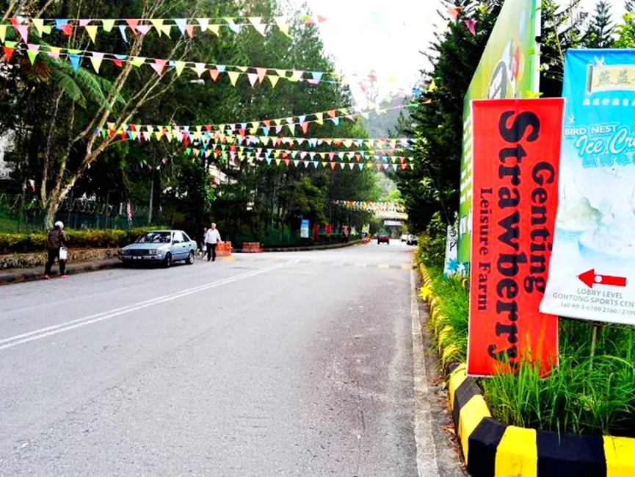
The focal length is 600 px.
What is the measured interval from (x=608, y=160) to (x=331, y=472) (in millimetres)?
2922

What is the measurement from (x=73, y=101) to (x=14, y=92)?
7250 mm

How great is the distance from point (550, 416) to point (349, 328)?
5.89m

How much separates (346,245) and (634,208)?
6463cm

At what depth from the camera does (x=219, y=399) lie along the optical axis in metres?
5.44

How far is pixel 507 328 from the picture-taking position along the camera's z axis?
4754 mm

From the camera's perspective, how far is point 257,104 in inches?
1431

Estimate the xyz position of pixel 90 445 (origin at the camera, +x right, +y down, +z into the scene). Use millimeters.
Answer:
(-1619, 1471, 4226)

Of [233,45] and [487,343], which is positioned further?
[233,45]

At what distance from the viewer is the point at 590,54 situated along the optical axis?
4346 millimetres

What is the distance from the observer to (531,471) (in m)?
3.64

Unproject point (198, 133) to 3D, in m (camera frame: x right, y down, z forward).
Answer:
(-4.81, -4.24, 24.03)

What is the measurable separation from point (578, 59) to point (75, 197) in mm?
29256

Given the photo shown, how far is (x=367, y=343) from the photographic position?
8.56 m

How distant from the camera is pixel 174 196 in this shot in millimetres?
35644

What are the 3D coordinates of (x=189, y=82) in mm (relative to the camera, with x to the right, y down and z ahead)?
(-5256, -6402, 24444)

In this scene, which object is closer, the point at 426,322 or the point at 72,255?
the point at 426,322

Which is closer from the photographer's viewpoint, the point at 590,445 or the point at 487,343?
the point at 590,445

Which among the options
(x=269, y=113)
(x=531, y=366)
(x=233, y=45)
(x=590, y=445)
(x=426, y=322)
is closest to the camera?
(x=590, y=445)

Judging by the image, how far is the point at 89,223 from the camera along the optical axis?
78.5ft

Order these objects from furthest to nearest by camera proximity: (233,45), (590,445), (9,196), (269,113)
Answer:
(269,113) → (233,45) → (9,196) → (590,445)

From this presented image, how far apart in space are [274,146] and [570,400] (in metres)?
33.4

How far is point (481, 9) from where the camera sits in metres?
10.8
